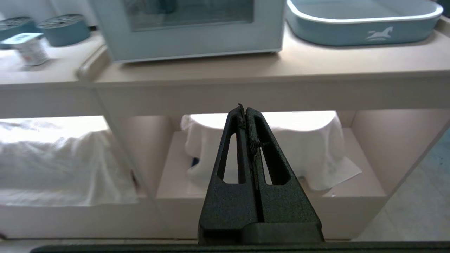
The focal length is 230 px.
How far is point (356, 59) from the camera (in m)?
0.499
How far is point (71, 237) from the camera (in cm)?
111.9
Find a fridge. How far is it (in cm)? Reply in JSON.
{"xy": [197, 42], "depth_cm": 49.4}
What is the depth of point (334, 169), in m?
0.862
